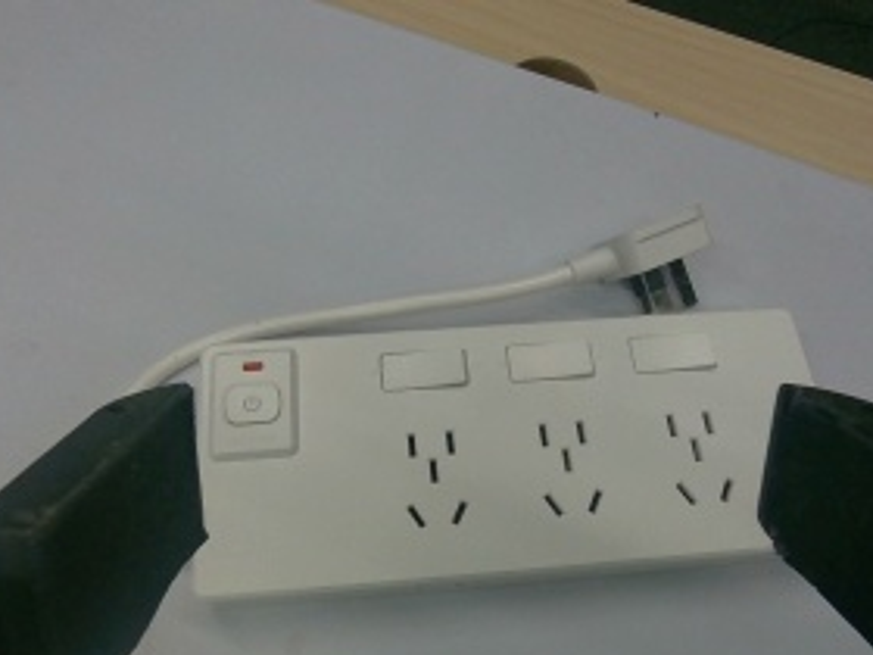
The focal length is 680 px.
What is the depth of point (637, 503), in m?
0.216
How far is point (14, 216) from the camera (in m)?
0.283
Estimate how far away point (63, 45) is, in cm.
32.2
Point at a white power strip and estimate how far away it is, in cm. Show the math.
Position in the image: (491, 453)
Endpoints: (490, 327), (509, 573)
Span in the image = sqrt((509 - 490)^2 + (573 - 327)^2) = 247 px
Actual span ≈ 8.3 cm
Depth = focal length * actual span / span in the image = 680 * 8.3 / 247 = 22.9 cm
